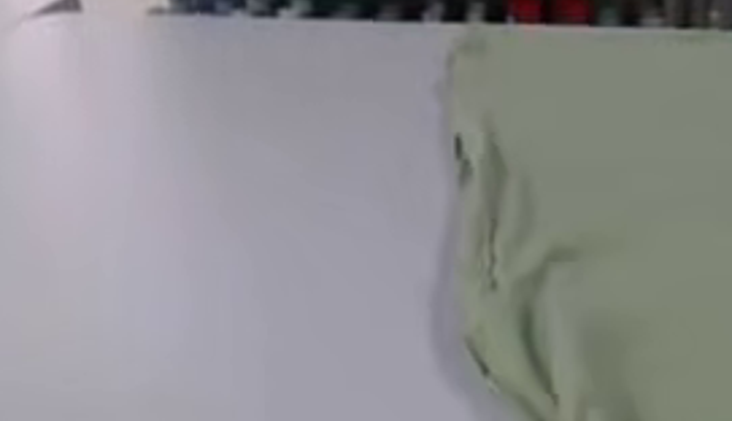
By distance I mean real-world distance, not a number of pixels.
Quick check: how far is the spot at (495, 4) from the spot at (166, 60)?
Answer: 98.4 cm
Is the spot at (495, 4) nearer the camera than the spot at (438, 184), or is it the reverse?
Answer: the spot at (438, 184)
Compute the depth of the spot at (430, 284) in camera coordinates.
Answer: 33.8 cm
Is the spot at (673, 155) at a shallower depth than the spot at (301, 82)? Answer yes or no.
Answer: yes
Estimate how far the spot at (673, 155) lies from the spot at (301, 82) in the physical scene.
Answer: 21.4 cm
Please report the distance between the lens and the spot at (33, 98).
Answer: 51.3 cm
